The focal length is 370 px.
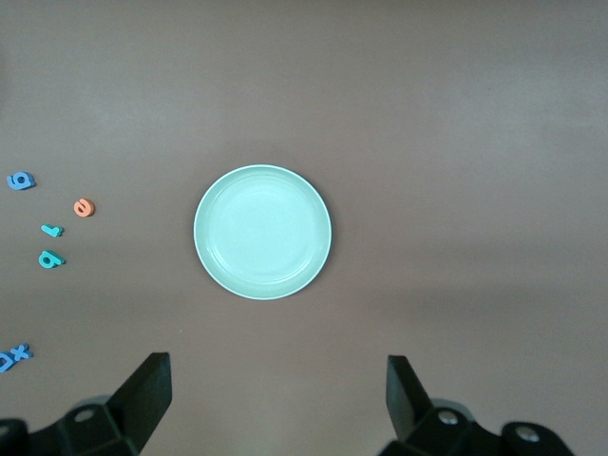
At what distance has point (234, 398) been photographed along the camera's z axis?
1.990ft

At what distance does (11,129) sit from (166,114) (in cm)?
23.2

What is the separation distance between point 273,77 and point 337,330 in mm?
391

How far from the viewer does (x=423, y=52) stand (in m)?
0.506

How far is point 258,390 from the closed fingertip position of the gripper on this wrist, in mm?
490

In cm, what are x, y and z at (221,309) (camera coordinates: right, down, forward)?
(-13.3, 12.6, 57.9)

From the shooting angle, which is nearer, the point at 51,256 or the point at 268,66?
the point at 268,66

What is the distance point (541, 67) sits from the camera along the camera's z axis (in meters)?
0.506

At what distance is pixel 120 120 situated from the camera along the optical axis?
1.741 feet

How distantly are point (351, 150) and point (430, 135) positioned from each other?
115mm

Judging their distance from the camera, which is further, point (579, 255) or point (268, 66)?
point (579, 255)

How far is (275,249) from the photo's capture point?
55.5cm

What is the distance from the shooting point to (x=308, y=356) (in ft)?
1.936

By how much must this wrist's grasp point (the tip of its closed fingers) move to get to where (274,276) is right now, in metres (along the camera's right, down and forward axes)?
(-0.039, 0.013, 0.398)

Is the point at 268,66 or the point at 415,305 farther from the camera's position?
the point at 415,305

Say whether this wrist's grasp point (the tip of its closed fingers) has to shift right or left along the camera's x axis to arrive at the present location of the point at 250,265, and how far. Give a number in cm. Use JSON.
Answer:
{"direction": "left", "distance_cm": 7.4}

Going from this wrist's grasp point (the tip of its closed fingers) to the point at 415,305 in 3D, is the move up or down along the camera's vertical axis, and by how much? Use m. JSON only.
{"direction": "down", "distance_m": 0.058}

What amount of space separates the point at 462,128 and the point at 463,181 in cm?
7.6

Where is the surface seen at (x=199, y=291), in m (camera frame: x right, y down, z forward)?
(-0.168, 0.097, 0.575)

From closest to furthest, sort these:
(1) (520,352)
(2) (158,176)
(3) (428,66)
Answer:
1. (3) (428,66)
2. (2) (158,176)
3. (1) (520,352)

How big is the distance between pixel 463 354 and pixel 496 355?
0.053 metres

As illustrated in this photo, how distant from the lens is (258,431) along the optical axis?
0.616 meters

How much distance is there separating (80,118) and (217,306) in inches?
13.54

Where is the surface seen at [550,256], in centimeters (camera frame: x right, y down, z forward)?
(37.0, 4.0, 55.3)

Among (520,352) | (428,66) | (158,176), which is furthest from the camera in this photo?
(520,352)

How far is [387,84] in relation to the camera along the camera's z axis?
0.514 meters

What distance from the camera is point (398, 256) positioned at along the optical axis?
55.7 cm
